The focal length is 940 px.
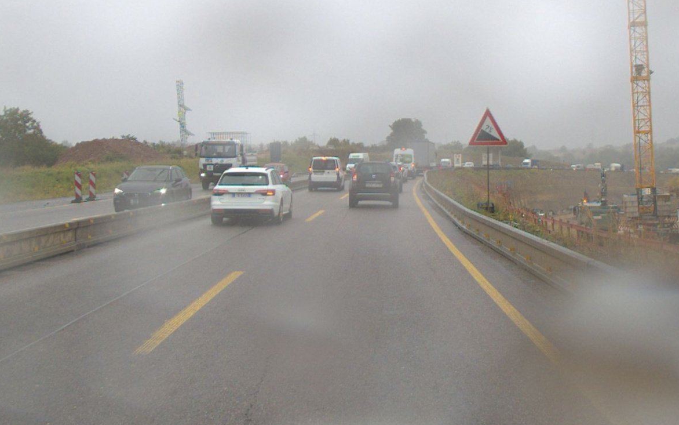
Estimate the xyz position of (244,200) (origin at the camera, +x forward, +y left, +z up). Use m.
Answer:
(22.79, 2.29, 0.28)

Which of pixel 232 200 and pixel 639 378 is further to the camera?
pixel 232 200

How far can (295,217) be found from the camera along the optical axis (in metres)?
22.9

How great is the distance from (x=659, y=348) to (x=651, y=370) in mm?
777

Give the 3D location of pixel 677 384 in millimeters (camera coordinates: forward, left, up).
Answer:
(6679, -2425, -1172)

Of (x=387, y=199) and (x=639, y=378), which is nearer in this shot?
(x=639, y=378)

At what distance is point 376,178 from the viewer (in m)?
32.7

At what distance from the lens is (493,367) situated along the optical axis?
720cm

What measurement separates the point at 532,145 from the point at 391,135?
13.3 feet

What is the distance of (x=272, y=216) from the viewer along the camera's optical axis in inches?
907

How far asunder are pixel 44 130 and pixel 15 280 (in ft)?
98.4

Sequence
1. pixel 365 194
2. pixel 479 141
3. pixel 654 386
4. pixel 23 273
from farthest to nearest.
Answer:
pixel 365 194 > pixel 479 141 > pixel 23 273 > pixel 654 386

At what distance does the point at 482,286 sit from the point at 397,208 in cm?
1498

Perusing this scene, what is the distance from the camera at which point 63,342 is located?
8.24 m

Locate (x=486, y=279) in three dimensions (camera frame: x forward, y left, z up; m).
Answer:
(12.67, -2.00, -0.87)

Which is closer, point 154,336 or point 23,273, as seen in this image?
point 154,336

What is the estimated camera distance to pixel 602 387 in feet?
21.4

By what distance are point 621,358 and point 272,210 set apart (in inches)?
617

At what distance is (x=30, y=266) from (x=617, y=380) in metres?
8.33

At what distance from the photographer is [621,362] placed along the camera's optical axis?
7407 mm

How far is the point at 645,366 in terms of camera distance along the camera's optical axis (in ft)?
23.7

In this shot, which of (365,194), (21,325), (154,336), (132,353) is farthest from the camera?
(365,194)

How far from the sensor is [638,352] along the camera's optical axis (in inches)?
304
